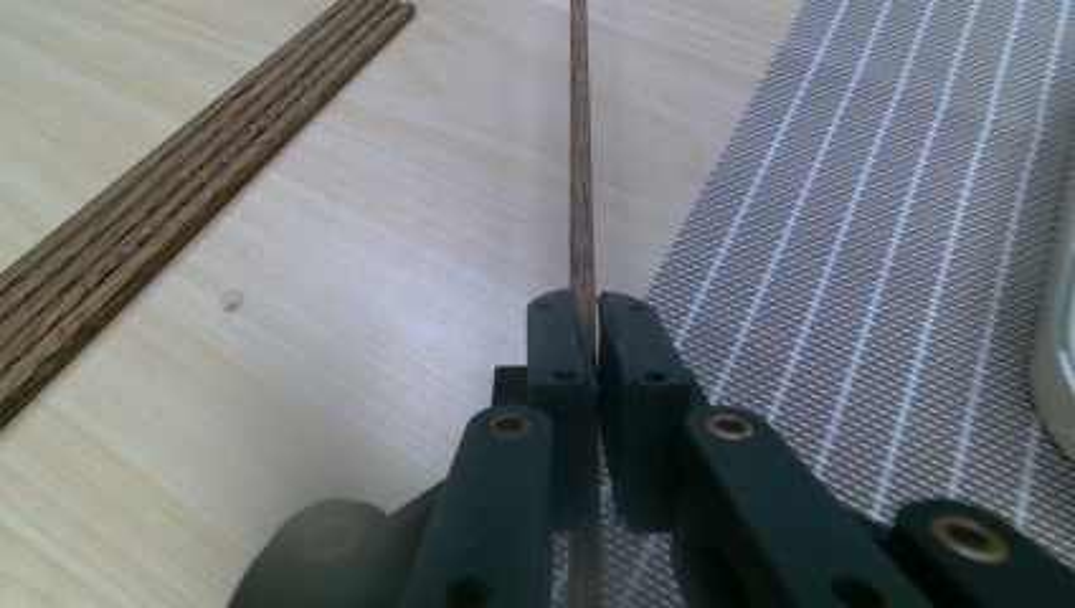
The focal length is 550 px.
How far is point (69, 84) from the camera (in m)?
0.18
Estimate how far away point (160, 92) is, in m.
0.18
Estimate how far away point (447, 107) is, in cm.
17.1
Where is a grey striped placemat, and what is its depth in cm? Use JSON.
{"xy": [848, 287], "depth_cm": 13.7}
